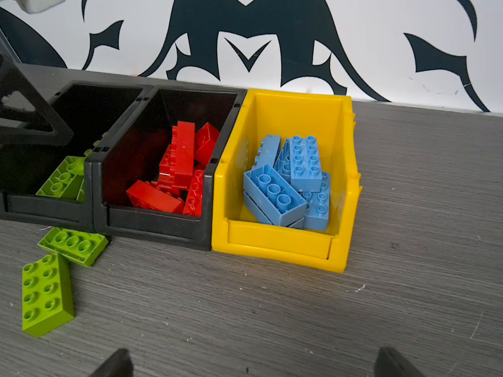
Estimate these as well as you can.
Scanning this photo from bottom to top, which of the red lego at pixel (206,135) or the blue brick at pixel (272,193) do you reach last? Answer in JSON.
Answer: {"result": "the red lego"}
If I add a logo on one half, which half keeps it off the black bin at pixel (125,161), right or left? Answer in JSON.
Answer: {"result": "right"}
